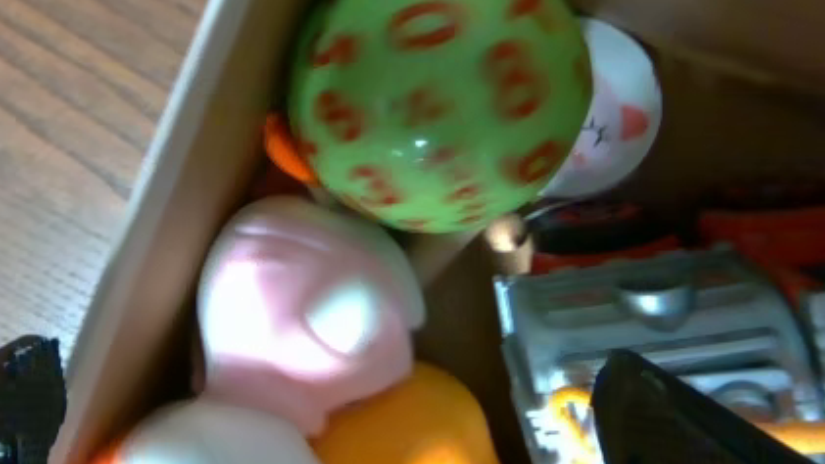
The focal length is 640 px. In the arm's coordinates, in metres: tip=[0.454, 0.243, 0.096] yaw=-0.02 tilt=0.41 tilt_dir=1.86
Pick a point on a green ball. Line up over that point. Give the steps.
Green ball: at (439, 85)
Spot straight below the gripper: (352, 308)
Gap right in the picture ≈ 0.018 m
Gap up in the picture ≈ 0.049 m
Picture right, in the arm's axes = (cos(yaw), sin(yaw)) = (cos(-0.02), sin(-0.02)) = (1.000, -0.020)
Picture up, in the arm's axes = (-sin(yaw), cos(yaw)) = (0.020, 1.000)
Move = gap right × picture right + gap up × picture up = 0.018 × (1.000, -0.020) + 0.049 × (0.020, 1.000) = (0.019, 0.049) m
New position = tip + move = (0.454, 0.243) + (0.019, 0.049) = (0.473, 0.292) m
Distance to move = √(0.019² + 0.049²) = 0.053 m
Lined up before the move (within 0.02 m)? 0.053 ≥ 0.02, so no
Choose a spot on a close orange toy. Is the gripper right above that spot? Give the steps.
Close orange toy: at (404, 451)
Spot straight below the gripper: (352, 308)
Gap right in the picture ≈ 0.013 m
Gap up in the picture ≈ -0.031 m
Picture right, in the arm's axes = (cos(yaw), sin(yaw)) = (cos(-0.02), sin(-0.02)) = (1.000, -0.020)
Picture up, in the arm's axes = (-sin(yaw), cos(yaw)) = (0.020, 1.000)
Move = gap right × picture right + gap up × picture up = 0.013 × (1.000, -0.020) + (-0.031) × (0.020, 1.000) = (0.012, -0.031) m
New position = tip + move = (0.454, 0.243) + (0.012, -0.031) = (0.466, 0.212) m
Distance to move = √(0.012² + (-0.031)²) = 0.033 m
Lined up (within 0.02 m)? 0.033 ≥ 0.02, so no
